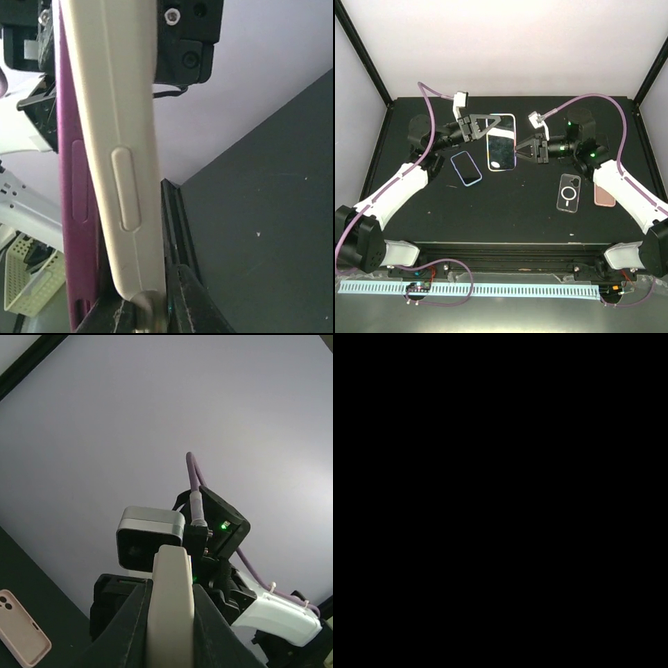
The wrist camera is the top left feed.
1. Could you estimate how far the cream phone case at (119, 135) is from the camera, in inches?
Measured from the camera, the cream phone case at (119, 135) is 2.2 inches away.
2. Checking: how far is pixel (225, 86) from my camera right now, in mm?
Measured from the camera, pixel (225, 86) is 681 millimeters away.
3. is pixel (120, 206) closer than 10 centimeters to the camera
Yep
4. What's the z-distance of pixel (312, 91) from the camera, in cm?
The range from the camera to pixel (312, 91) is 64.0 centimeters.
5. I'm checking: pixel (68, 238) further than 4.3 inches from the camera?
Nope
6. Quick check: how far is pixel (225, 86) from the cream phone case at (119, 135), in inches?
The distance from pixel (225, 86) to the cream phone case at (119, 135) is 25.9 inches.
